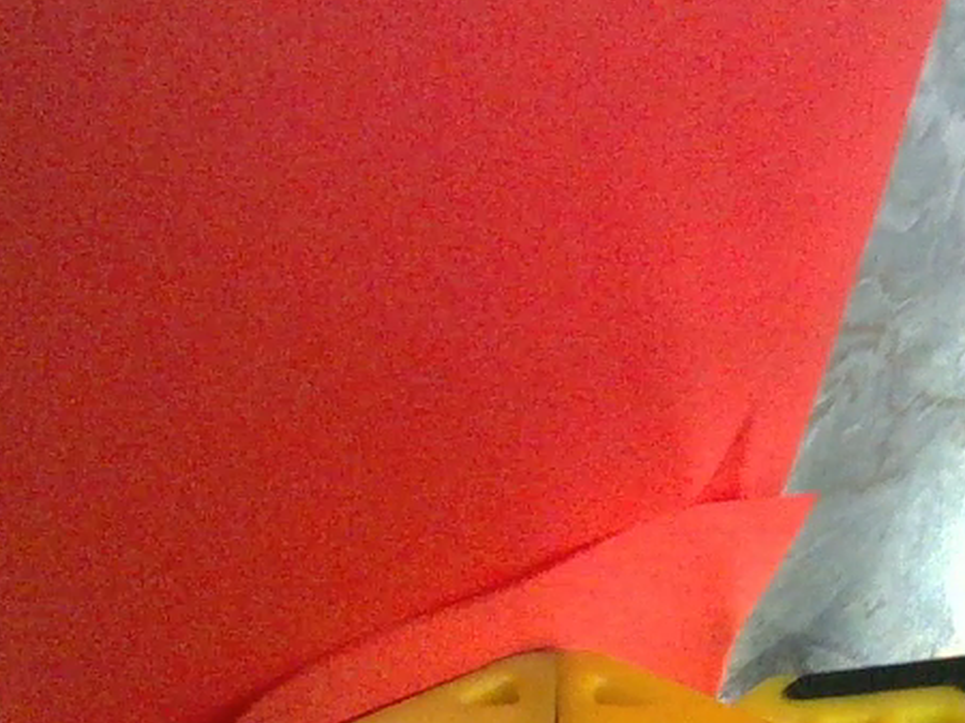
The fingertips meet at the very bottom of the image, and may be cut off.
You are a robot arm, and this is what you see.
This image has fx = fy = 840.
* **L/R of the red paper sheet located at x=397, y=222 w.r.t. gripper:** left
* **the red paper sheet height off gripper centerline, wrist view:** 56 mm up
